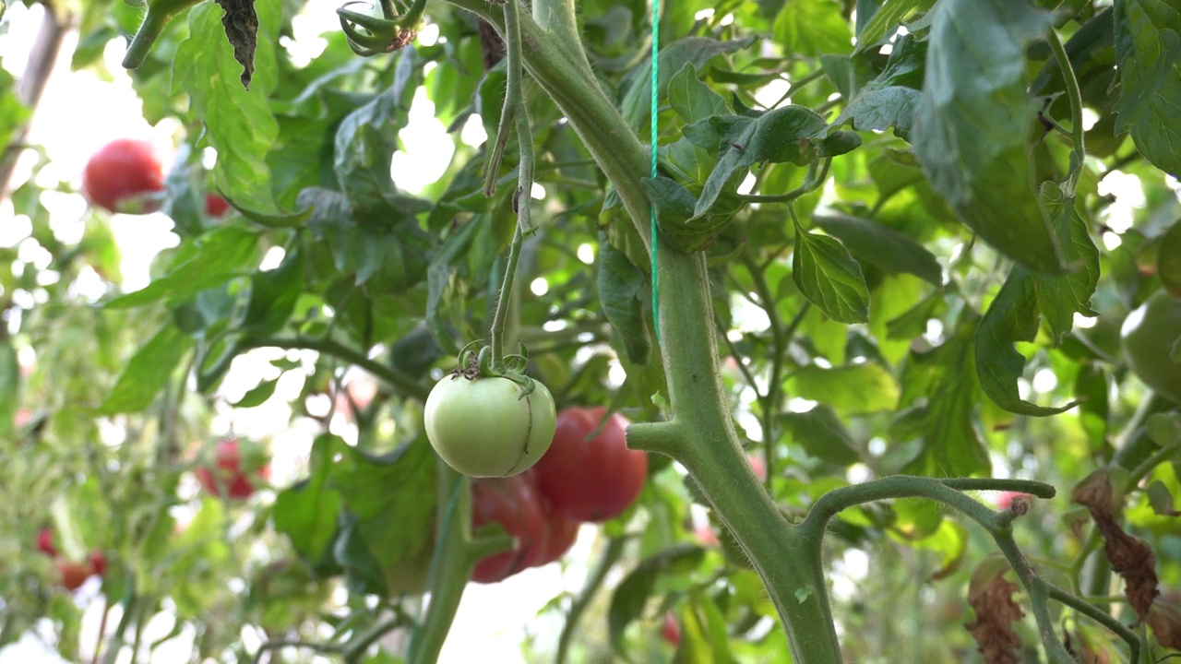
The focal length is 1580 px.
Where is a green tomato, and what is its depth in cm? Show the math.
Pixel: (489, 424)
Edges: (425, 417), (553, 432)
Apparent size = √((553 − 425)² + (432 − 417)²) = 129 px
True size ≈ 6.2 cm
Distance = focal length × true size / apparent size = 1580 × 6.2 / 129 = 75.9 cm
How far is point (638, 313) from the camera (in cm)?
83.8
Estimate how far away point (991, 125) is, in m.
0.578
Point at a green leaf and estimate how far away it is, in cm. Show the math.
Pixel: (764, 143)
Edges: (695, 143), (855, 134)
Apparent size = √((855 − 695)² + (143 − 134)²) = 160 px
True size ≈ 7.5 cm
Distance = focal length × true size / apparent size = 1580 × 7.5 / 160 = 74.1 cm
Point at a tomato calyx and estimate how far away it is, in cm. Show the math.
Pixel: (495, 368)
Edges: (459, 358), (536, 385)
Apparent size = √((536 − 459)² + (385 − 358)²) = 82 px
True size ≈ 4.0 cm
Distance = focal length × true size / apparent size = 1580 × 4.0 / 82 = 77.1 cm
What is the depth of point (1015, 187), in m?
0.588
